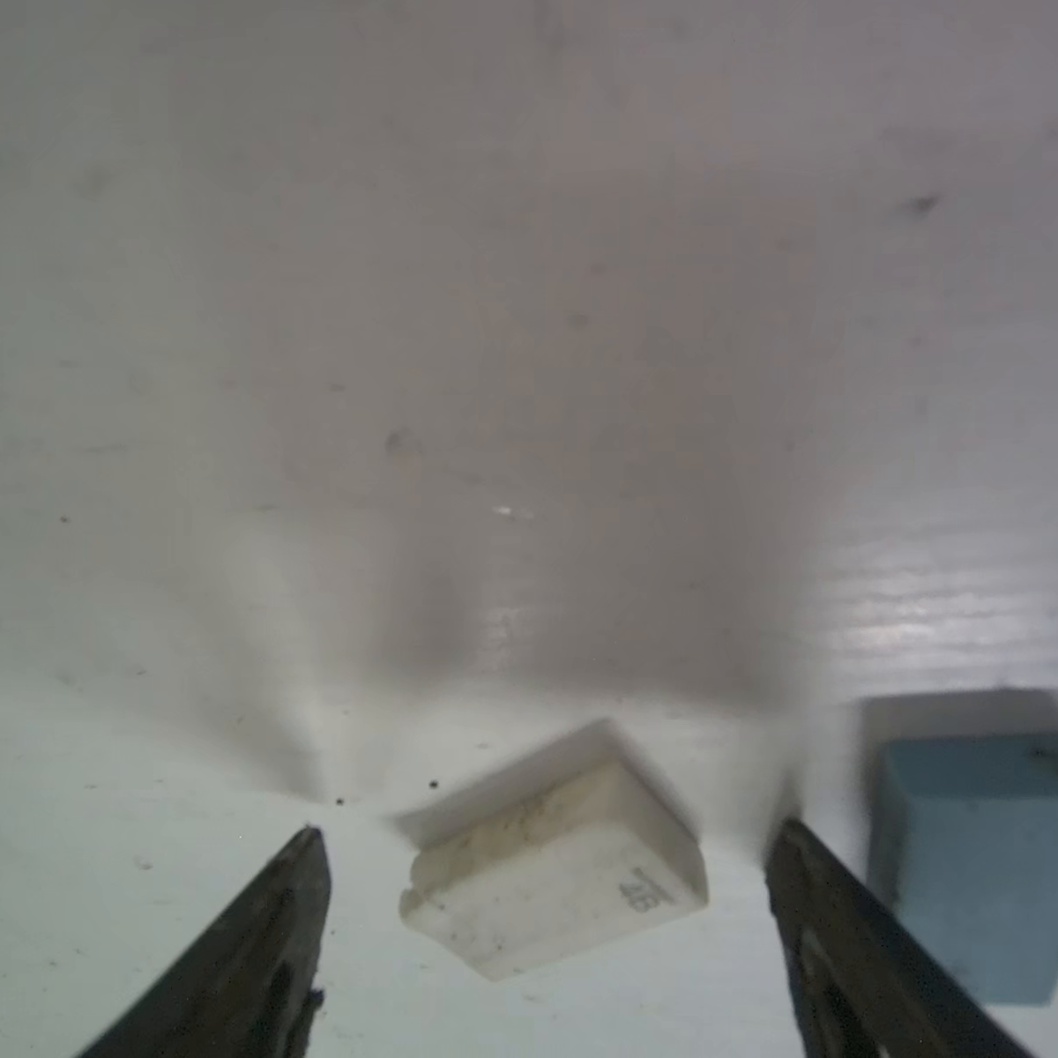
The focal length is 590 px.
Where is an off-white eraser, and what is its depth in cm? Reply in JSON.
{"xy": [577, 868], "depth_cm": 9.1}
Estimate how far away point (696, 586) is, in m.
0.075
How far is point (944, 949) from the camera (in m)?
0.087
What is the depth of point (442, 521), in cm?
7.5
